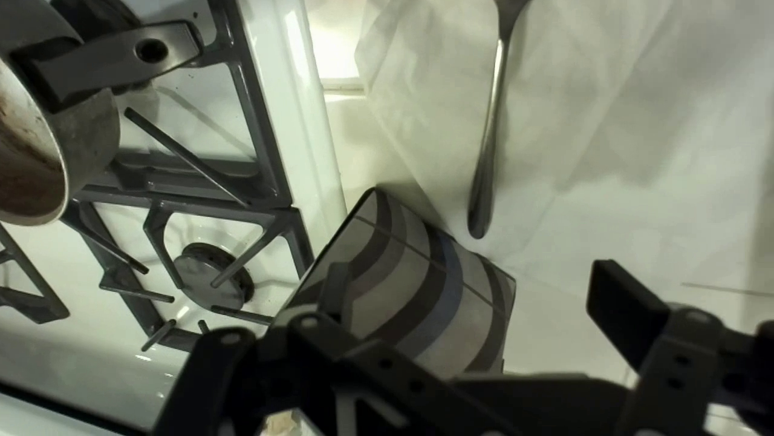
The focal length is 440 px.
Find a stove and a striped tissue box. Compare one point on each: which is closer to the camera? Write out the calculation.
Stove: at (294, 91), depth: about 27.1 cm
Striped tissue box: at (418, 290), depth: about 24.2 cm
Compare the depths: 24.2 < 27.1
Answer: striped tissue box
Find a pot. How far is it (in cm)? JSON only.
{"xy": [91, 136], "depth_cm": 27.5}
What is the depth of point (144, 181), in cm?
36.3
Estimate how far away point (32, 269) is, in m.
0.553
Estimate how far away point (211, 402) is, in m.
0.087
